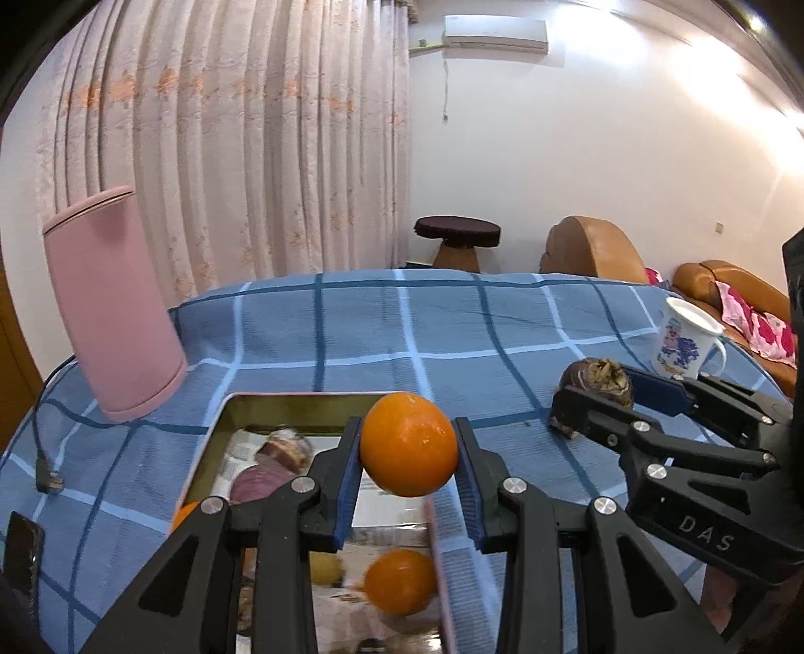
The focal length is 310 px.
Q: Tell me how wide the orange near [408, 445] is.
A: 3.3 cm
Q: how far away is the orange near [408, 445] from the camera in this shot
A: 9.4 cm
